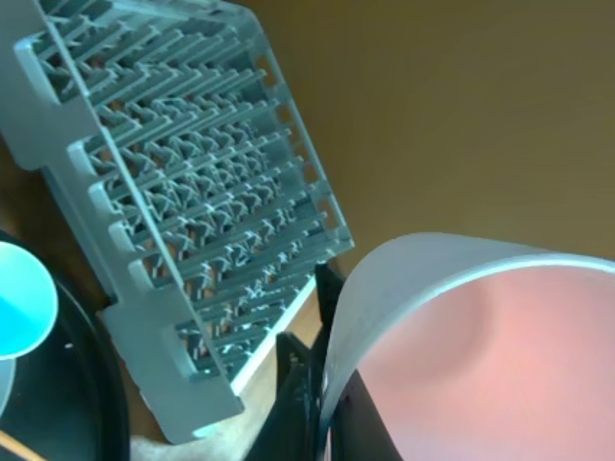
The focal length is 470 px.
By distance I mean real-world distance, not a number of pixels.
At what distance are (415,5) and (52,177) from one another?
0.707 metres

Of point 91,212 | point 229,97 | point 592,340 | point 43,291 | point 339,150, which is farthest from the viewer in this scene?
point 339,150

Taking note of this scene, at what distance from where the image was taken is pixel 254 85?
0.828 meters

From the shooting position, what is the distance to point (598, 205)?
0.803m

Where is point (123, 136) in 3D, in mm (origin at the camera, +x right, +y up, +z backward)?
(-211, 108, -543)

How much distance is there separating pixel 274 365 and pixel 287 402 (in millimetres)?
662

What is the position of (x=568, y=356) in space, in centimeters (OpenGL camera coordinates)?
(7.3, -3.5, -12.8)

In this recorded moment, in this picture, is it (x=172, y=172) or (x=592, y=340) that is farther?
(x=172, y=172)

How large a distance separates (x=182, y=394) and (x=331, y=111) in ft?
2.048

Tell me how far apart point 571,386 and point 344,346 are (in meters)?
0.084

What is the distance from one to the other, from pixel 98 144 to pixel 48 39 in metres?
0.100

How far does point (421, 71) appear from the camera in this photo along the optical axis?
86.5cm

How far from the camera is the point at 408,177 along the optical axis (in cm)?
90.0

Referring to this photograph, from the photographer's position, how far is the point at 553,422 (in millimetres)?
133

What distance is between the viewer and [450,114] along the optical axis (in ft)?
2.811

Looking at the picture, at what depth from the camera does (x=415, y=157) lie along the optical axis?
0.888 meters

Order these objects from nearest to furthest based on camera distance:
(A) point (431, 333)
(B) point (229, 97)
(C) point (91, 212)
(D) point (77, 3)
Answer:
(A) point (431, 333) → (C) point (91, 212) → (D) point (77, 3) → (B) point (229, 97)

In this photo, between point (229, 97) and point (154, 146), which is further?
point (229, 97)

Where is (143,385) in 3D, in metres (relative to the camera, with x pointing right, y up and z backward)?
(-0.167, -0.158, -0.485)

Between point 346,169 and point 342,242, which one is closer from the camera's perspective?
point 342,242

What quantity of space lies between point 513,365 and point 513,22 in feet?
2.763

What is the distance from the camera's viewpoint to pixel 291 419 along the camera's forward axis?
7.0cm

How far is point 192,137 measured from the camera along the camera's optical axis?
26.86 inches
